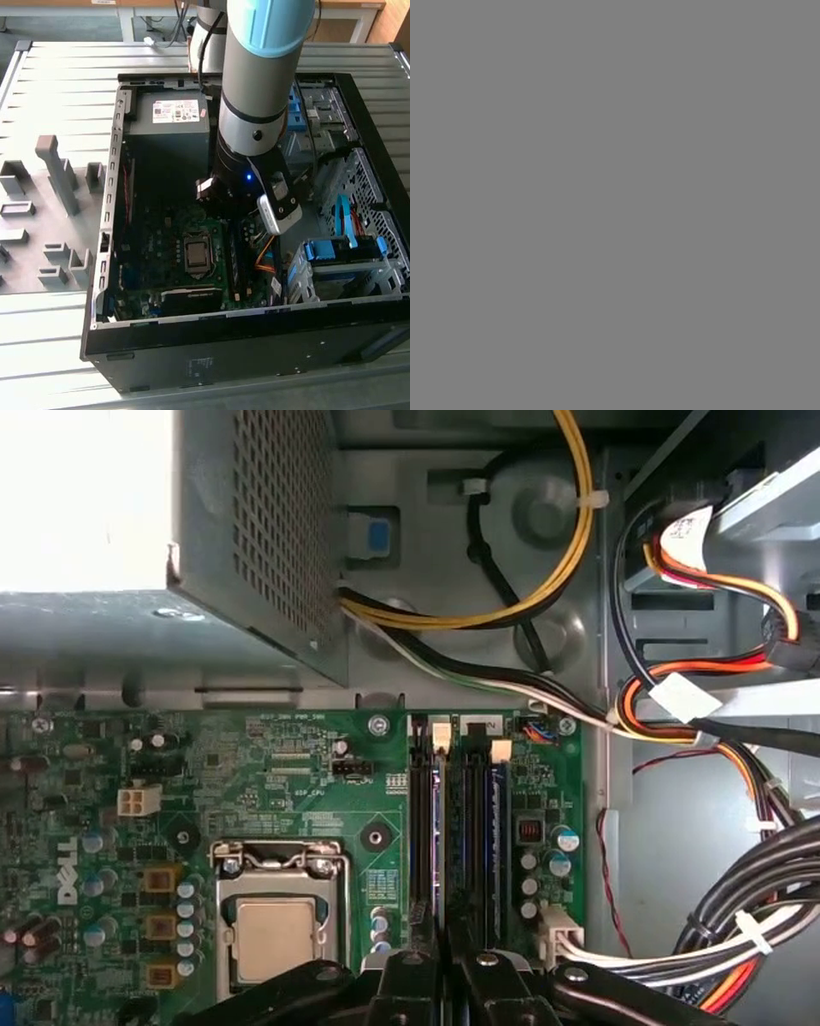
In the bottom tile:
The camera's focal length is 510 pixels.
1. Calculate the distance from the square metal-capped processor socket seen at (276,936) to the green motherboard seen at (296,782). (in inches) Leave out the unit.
2.3
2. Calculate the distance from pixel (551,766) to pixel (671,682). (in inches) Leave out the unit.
3.0
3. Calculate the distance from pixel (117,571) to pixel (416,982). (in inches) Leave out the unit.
3.3
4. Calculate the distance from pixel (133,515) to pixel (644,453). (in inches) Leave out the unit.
8.1
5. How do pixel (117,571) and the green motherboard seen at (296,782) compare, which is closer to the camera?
pixel (117,571)
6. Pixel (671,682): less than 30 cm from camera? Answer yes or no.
yes
